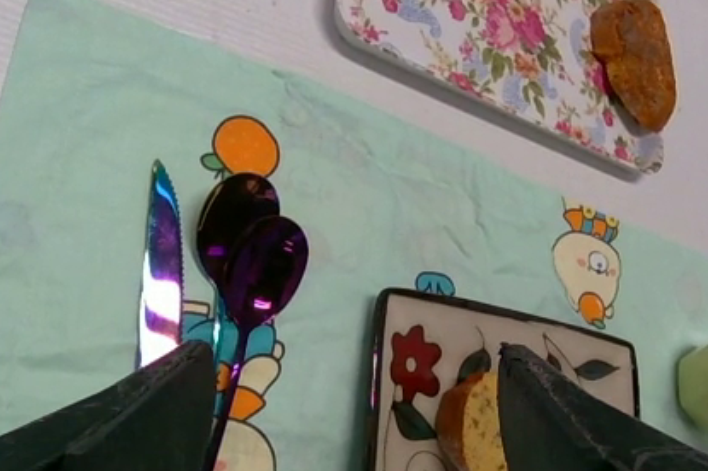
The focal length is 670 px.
Suppose the bread slice at pixel x=632, y=45 and the purple spoon at pixel x=266, y=258 trade spots. Would the bread slice at pixel x=632, y=45 then be the one farther right in the image?
no
Scanning this photo from top to bottom, which do you reach first, the bread slice at pixel x=632, y=45 or the purple spoon at pixel x=266, y=258?
the bread slice
In a selfie-style mirrored version of this photo, is the bread slice at pixel x=632, y=45 on the left side?
yes
If you were moving the floral tray at pixel x=499, y=36 instead, would you move it left or right, as the camera sees it, to put it dead centre?
left
Does a leftward nudge carry the floral tray at pixel x=499, y=36 toward the centre or away from the centre of the image?
toward the centre
